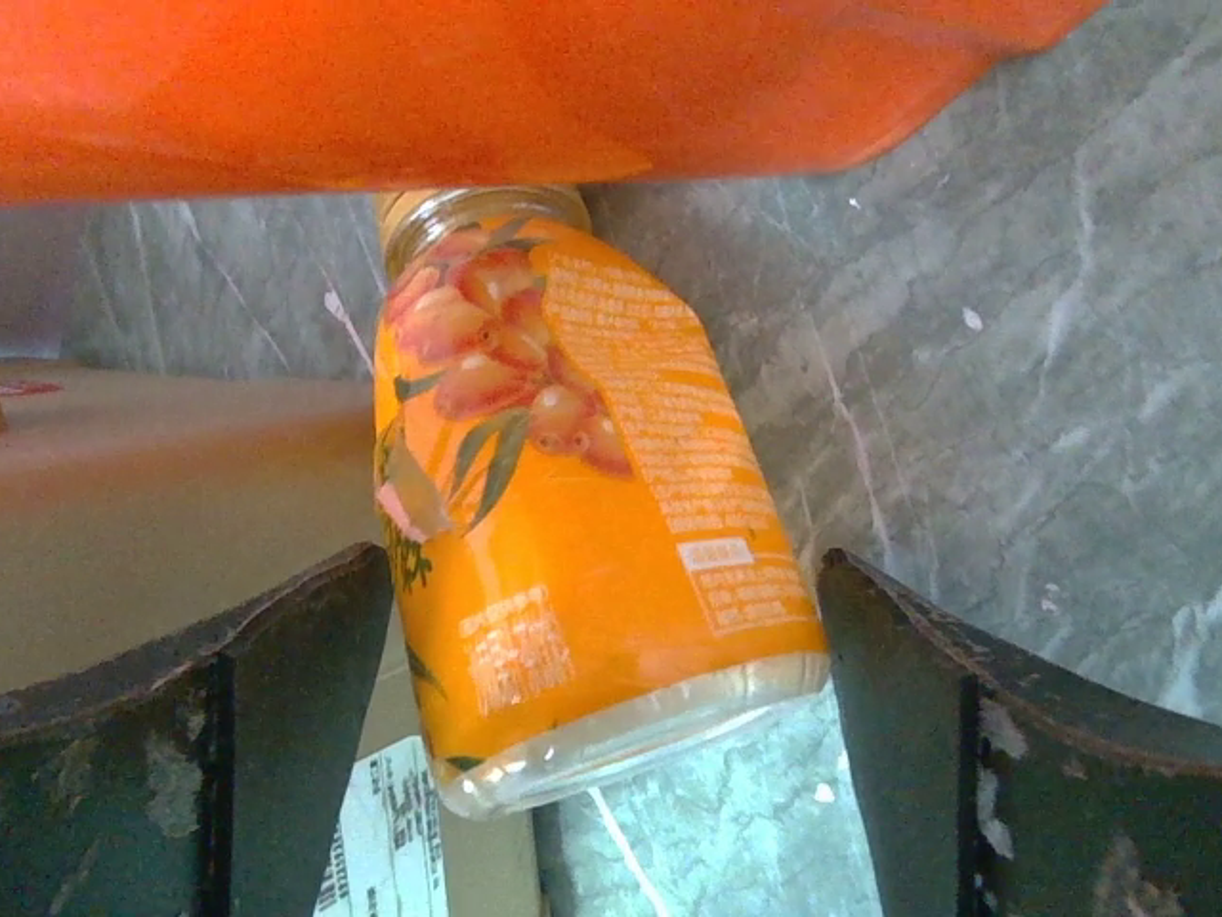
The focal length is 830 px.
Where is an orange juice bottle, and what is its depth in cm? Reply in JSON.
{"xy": [613, 631], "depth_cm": 11.1}
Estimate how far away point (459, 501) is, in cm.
11.7
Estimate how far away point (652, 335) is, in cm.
13.7
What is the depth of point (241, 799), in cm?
9.2
